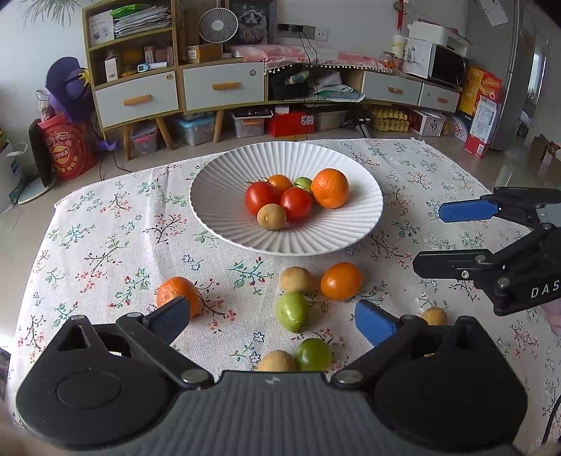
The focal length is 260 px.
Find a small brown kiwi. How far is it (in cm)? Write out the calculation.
Pixel: (271, 216)
Edge pixels: (256, 216), (286, 216)
Apparent size = 286 − 256 = 30 px
Physical size ≈ 2.9 cm
Distance from the camera = focal length × physical size / apparent size = 260 × 2.9 / 30 = 25.1 cm
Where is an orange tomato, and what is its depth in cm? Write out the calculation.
Pixel: (342, 281)
Edge pixels: (323, 294), (358, 270)
Apparent size = √((358 − 323)² + (294 − 270)²) = 42 px
Physical size ≈ 3.7 cm
Distance from the camera = focal length × physical size / apparent size = 260 × 3.7 / 42 = 22.9 cm
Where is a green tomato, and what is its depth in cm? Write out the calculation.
Pixel: (291, 307)
Edge pixels: (292, 292), (292, 332)
Apparent size = 332 − 292 = 40 px
Physical size ≈ 3.1 cm
Distance from the camera = focal length × physical size / apparent size = 260 × 3.1 / 40 = 20.1 cm
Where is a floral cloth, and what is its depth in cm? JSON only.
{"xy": [121, 235], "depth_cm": 27.4}
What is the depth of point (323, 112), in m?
1.23
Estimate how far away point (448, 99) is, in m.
1.33
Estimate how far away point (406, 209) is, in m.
0.32
